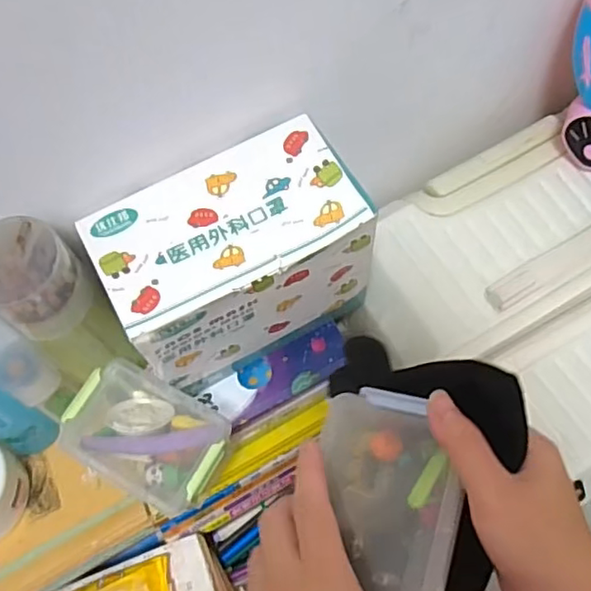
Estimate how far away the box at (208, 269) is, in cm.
48.1
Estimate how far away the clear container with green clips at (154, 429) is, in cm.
47.1
